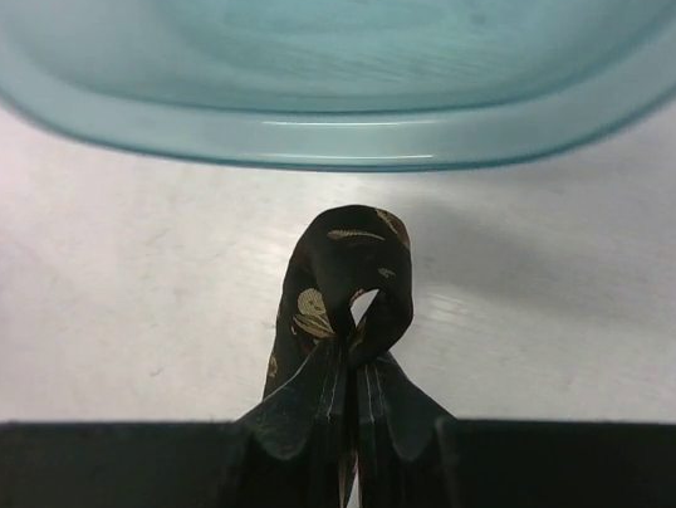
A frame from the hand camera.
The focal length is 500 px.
**Question:** Compute the norm of the vector from the spot at 430,340 to the spot at 534,104. Give it in inches. Roughly is fine. Just the number.
**Answer:** 5

**Question:** Compute the norm of the vector from the spot at 343,239 to the spot at 622,215. Give it in inches. Roughly is fine. Just the number.
**Answer:** 5

**Question:** Compute the norm of the vector from the spot at 571,121 to the spot at 432,377. Give it in inches. Roughly is fine. Just the number.
**Answer:** 6

**Question:** Guess how far the spot at 571,121 is from the lens. Give it in inches. Roughly is fine. Just the number.
**Answer:** 5

